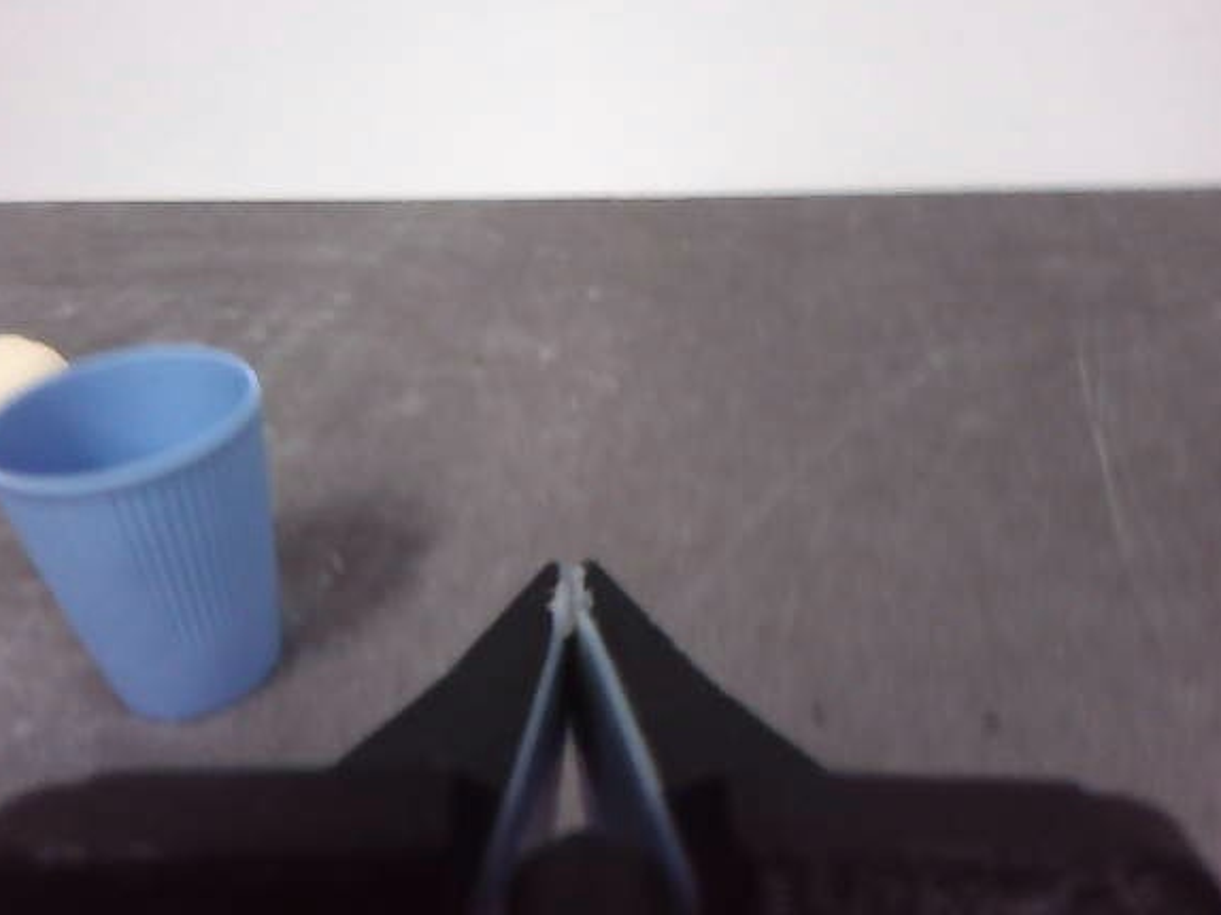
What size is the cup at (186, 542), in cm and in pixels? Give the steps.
Physical size ≈ 12.0 cm
Opposite edges: (81, 360), (265, 677)
Apparent size = √((265 − 81)² + (677 − 360)²) = 367 px
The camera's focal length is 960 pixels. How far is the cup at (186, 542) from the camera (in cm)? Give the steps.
Depth = focal length × physical size / apparent size = 960 × 12.0 / 367 = 31.4 cm
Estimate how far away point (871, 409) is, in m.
0.458
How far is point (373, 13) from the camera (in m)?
0.707
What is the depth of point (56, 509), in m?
0.247
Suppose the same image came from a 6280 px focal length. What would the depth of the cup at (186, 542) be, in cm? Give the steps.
Depth = focal length × physical size / apparent size = 6280 × 12.0 / 367 = 205.3 cm
